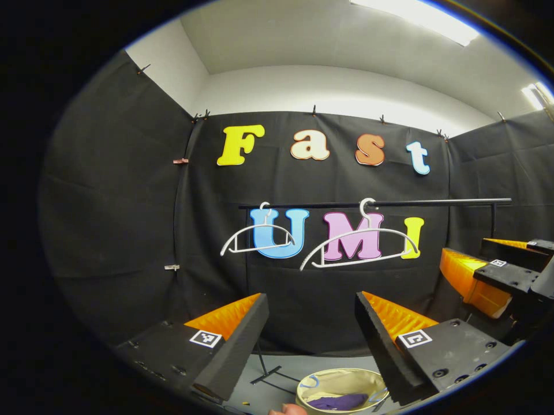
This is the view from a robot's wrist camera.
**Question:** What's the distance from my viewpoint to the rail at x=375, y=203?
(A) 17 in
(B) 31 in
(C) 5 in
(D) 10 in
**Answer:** A

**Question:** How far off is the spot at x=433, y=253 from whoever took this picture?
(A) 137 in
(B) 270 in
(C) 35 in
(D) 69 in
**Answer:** C

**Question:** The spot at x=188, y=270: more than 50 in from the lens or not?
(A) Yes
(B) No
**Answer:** B

